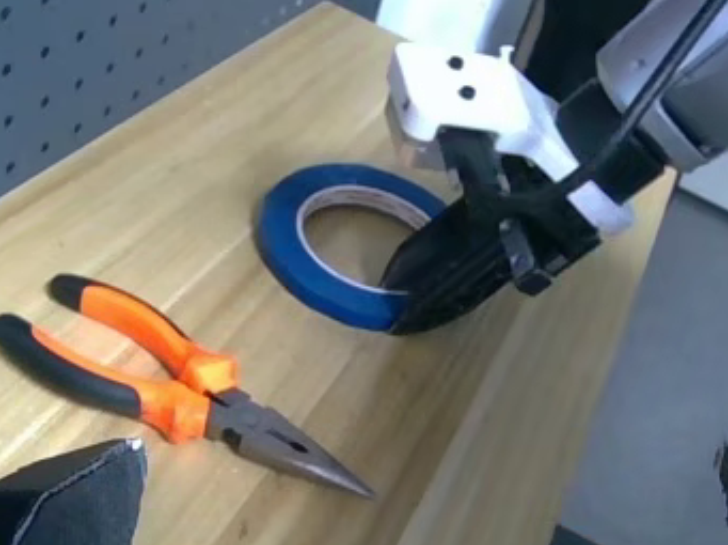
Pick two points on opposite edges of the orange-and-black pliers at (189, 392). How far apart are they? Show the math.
Actual size ≈ 3.7 cm
Endpoints: (167, 436), (210, 352)
Size in pixels = √((210 - 167)² + (436 - 352)²) = 94 px
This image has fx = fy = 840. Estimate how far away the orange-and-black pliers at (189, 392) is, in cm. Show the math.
Depth = focal length × actual size / size in pixels = 840 × 3.7 / 94 = 33.1 cm
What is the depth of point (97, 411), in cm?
31.2
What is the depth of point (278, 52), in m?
0.53
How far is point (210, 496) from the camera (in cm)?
29.9
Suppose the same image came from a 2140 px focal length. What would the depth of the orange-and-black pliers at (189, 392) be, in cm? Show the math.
Depth = focal length × actual size / size in pixels = 2140 × 3.7 / 94 = 84.2 cm
